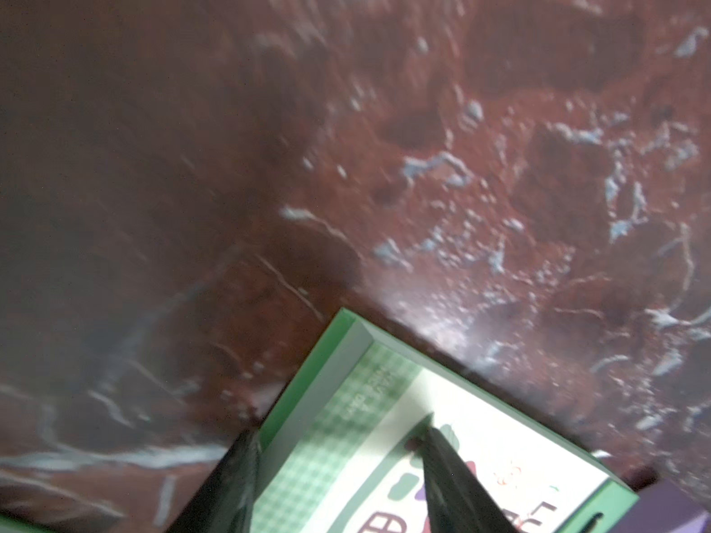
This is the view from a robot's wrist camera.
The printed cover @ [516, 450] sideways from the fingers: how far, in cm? right 6.2 cm
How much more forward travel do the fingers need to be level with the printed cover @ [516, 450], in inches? around 0.2 in
